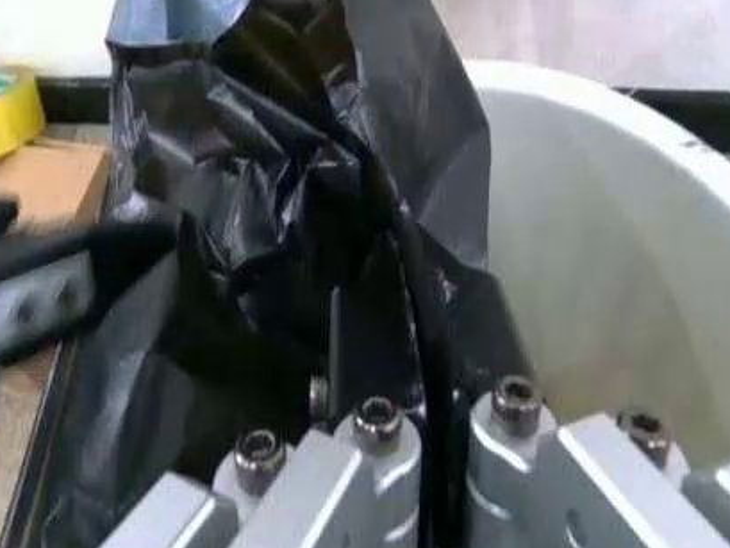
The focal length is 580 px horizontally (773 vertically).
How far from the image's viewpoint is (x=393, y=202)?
12.5cm

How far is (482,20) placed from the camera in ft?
1.65

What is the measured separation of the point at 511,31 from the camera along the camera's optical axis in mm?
503

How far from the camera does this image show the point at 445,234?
0.13 metres

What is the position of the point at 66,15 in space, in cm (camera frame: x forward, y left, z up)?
(60.2, 31.9, 20.7)

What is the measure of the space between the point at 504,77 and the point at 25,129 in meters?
0.58

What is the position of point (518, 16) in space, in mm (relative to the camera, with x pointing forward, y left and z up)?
(493, -129, 163)

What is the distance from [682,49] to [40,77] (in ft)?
2.23

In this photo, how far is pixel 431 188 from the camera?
132 mm

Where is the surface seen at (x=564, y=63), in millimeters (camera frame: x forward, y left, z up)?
(511, -174, 138)

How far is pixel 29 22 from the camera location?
620 mm

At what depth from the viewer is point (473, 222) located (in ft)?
0.45

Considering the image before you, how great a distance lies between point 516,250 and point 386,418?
0.20 meters

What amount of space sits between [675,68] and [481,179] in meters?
0.43

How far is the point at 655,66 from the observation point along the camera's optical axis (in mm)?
493

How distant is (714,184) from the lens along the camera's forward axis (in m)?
0.21
